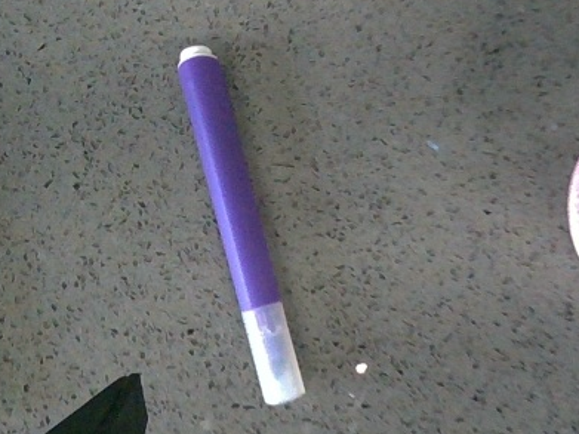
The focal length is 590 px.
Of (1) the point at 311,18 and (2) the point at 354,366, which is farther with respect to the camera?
(1) the point at 311,18

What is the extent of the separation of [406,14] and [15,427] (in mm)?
212

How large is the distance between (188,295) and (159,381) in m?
0.03

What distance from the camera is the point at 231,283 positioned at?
0.22 meters

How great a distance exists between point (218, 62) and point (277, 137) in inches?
1.34

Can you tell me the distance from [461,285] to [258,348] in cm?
7.8

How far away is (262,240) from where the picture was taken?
0.702ft

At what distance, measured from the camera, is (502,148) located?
0.22m

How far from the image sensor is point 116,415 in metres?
0.09

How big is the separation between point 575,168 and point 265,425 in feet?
0.49

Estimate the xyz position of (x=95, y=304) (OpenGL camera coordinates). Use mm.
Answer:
(-72, -33, -220)

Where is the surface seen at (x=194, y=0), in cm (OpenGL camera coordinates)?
(-3.6, 8.2, -23.5)

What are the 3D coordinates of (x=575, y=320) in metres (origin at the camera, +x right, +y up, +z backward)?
(0.105, -0.038, -0.209)

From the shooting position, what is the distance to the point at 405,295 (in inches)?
8.44

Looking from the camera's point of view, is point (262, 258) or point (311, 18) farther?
point (311, 18)

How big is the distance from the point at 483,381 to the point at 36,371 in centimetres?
16.5

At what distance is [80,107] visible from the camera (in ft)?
0.76

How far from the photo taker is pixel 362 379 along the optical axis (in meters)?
0.21

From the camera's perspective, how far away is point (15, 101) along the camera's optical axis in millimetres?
234

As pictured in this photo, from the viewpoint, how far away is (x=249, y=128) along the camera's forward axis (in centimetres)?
22.7
